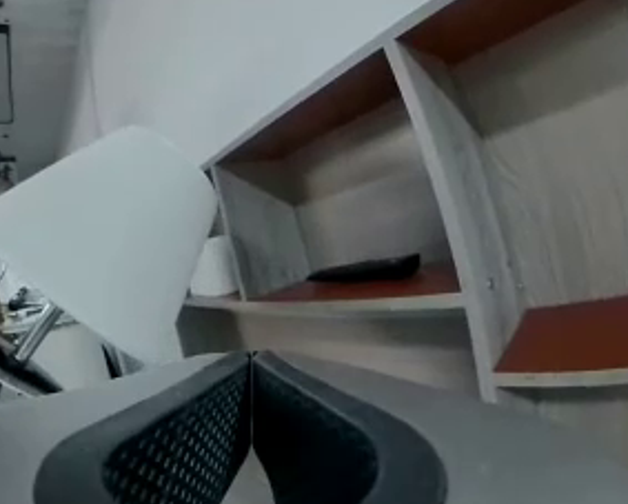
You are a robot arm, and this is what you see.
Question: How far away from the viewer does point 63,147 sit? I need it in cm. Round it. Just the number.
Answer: 281

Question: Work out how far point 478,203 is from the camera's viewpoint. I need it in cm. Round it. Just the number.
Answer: 29

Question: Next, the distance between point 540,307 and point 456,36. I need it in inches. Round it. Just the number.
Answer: 11

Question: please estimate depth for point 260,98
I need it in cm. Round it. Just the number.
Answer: 58

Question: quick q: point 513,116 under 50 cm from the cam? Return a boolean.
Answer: True

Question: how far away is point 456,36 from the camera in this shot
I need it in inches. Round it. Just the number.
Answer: 10

